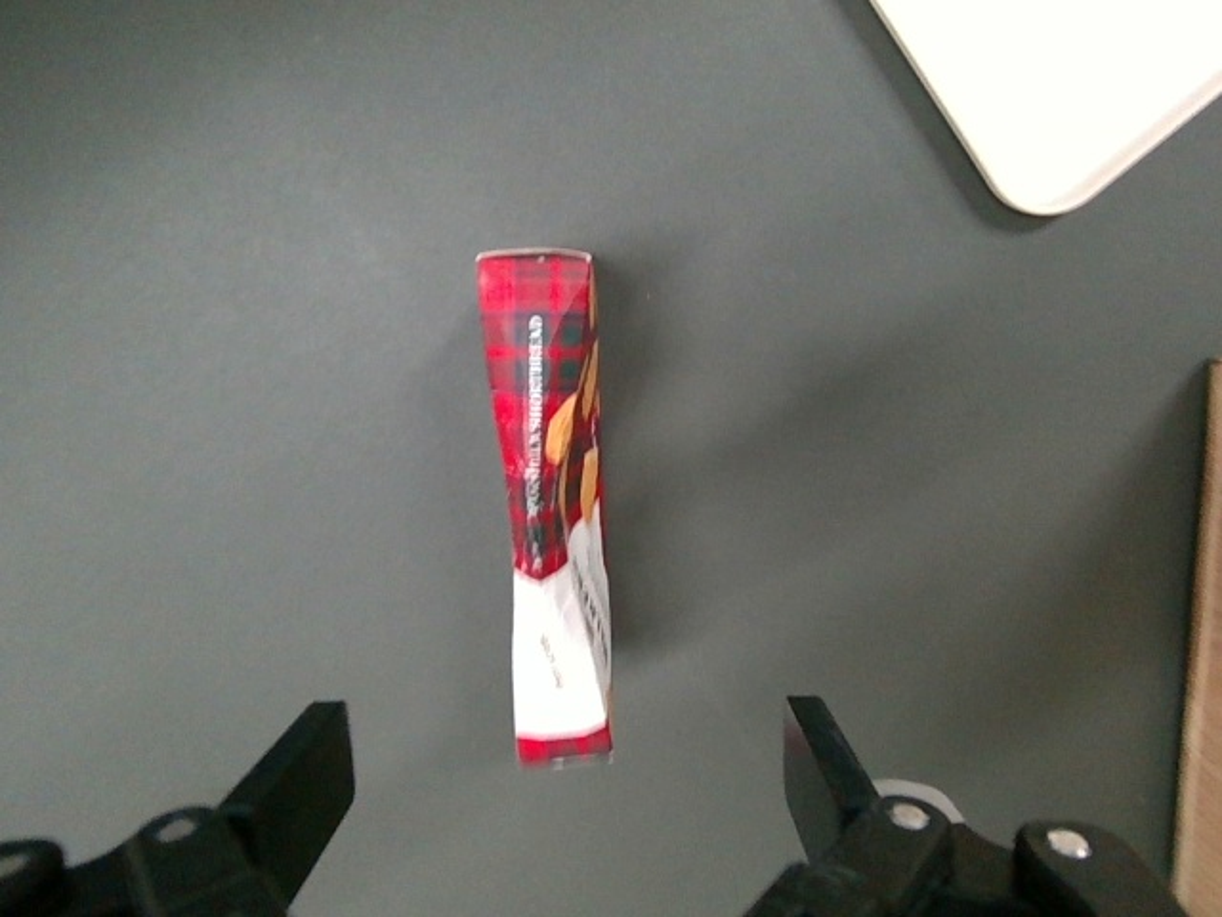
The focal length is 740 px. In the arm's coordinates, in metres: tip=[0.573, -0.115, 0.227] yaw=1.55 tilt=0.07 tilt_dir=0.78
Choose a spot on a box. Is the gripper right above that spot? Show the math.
Box: at (554, 509)
Where the gripper would land: (566, 531)
Error right in the picture ≈ -0.004 m
Error up in the picture ≈ 0.010 m
Picture right, in the arm's axes = (cos(yaw), sin(yaw)) = (cos(1.55), sin(1.55)) = (0.021, 1.000)
Picture up, in the arm's axes = (-sin(yaw), cos(yaw)) = (-1.000, 0.021)
Move = error right × picture right + error up × picture up = -0.004 × (0.021, 1.000) + 0.010 × (-1.000, 0.021) = (-0.010, -0.004) m
Goal = tip + move = (0.573, -0.115) + (-0.010, -0.004) = (0.563, -0.119) m
Length of the move = √((-0.010)² + (-0.004)²) = 0.011 m
Lined up (within 0.02 m)? 0.011 < 0.02, so yes
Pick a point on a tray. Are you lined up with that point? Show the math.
Tray: at (1070, 86)
Where the gripper would land: (566, 531)
Error right in the picture ≈ 0.240 m
Error up in the picture ≈ 0.186 m
Picture right, in the arm's axes = (cos(yaw), sin(yaw)) = (cos(1.55), sin(1.55)) = (0.021, 1.000)
Picture up, in the arm's axes = (-sin(yaw), cos(yaw)) = (-1.000, 0.021)
Move = error right × picture right + error up × picture up = 0.240 × (0.021, 1.000) + 0.186 × (-1.000, 0.021) = (-0.181, 0.244) m
Goal = tip + move = (0.573, -0.115) + (-0.181, 0.244) = (0.392, 0.129) m
Length of the move = √((-0.181)² + 0.244²) = 0.304 m
Lined up (within 0.02 m)? 0.304 ≥ 0.02, so no
